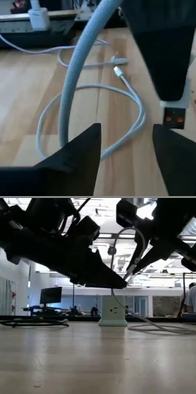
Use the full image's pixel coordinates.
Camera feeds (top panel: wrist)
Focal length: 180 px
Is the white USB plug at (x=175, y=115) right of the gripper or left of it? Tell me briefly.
To grasp the white USB plug at (x=175, y=115), the jaws have to slide right.
